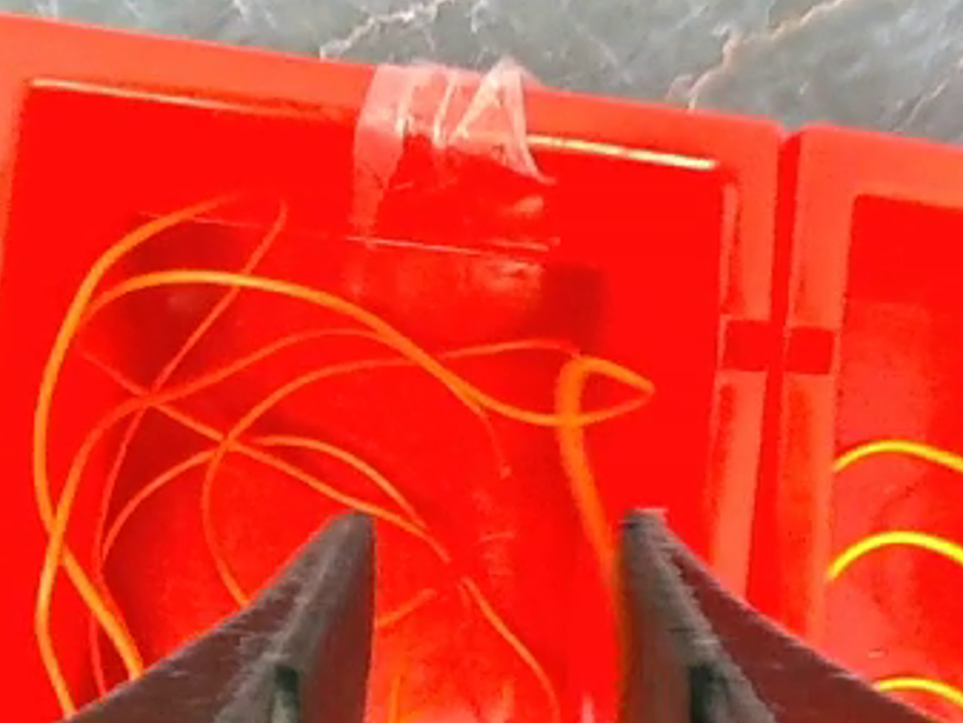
is it lined up with the red plastic tray at (815, 292) within 3 centimeters or not
=> no
How far must the jaws travel forward to reach the level of the red plastic tray at (815, 292)?
=> 3.9 centimeters
